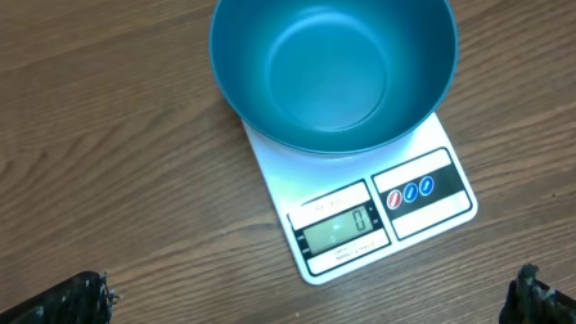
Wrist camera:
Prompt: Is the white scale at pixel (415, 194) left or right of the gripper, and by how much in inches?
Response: 3.3 right

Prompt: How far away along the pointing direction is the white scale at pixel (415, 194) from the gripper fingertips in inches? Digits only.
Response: 8.4

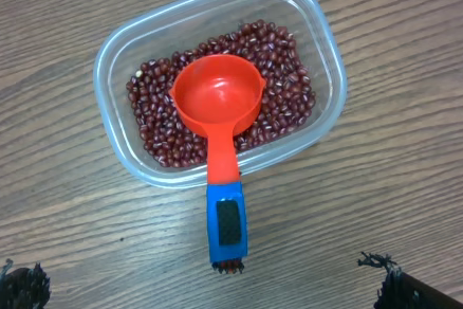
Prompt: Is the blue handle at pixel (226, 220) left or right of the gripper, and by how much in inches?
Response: 0.2 right

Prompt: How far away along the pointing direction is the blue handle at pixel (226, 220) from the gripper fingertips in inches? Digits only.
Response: 3.7

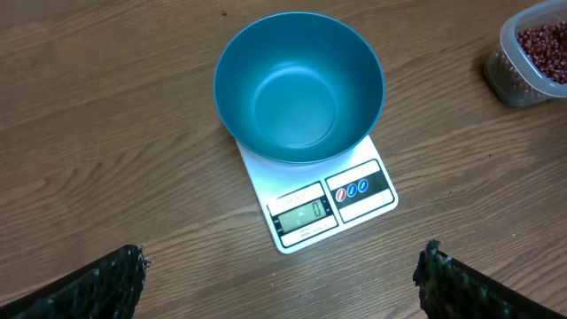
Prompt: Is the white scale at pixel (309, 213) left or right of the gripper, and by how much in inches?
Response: 1.1 right

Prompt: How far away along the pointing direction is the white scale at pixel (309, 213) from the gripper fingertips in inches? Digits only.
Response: 7.8

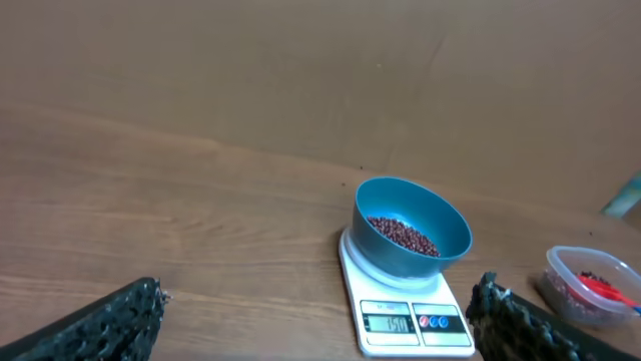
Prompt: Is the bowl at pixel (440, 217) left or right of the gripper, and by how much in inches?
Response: 7.2 right

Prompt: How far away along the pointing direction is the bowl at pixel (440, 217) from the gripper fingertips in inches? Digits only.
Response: 14.1

